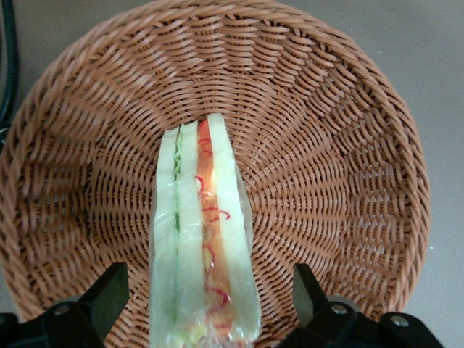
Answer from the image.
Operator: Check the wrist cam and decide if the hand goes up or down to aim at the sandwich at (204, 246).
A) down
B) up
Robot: B
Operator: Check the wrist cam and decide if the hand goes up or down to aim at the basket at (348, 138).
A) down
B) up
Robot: B
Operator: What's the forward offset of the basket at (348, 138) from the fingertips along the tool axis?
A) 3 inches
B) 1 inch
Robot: A
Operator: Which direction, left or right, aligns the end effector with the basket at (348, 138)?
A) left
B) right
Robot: B
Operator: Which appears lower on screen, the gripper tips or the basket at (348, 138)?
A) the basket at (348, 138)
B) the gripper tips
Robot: B
